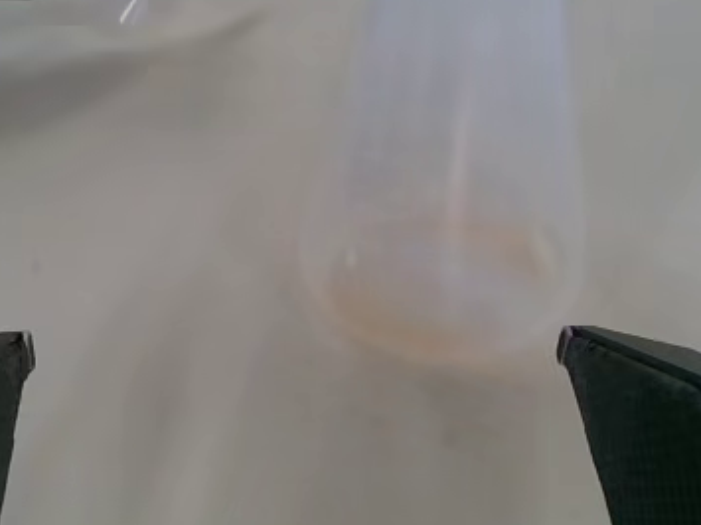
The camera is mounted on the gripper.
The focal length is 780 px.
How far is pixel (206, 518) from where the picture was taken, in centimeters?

I'd say 19.0 centimeters.

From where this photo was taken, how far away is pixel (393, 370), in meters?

Roughly 0.229 meters from the viewpoint.

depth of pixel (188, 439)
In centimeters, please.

20.9 centimeters from the camera.

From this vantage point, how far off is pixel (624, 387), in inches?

Looks like 3.6 inches.

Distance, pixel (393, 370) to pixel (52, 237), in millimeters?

~139 millimeters

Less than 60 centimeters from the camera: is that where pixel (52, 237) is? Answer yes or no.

yes

